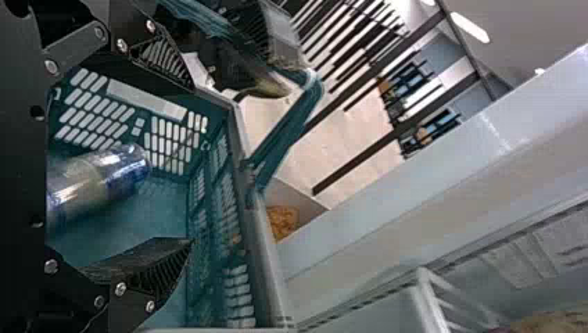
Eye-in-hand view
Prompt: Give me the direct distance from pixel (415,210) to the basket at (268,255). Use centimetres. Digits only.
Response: 11.5

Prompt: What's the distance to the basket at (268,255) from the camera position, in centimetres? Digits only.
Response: 23.6

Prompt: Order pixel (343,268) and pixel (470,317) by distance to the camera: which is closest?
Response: pixel (343,268)

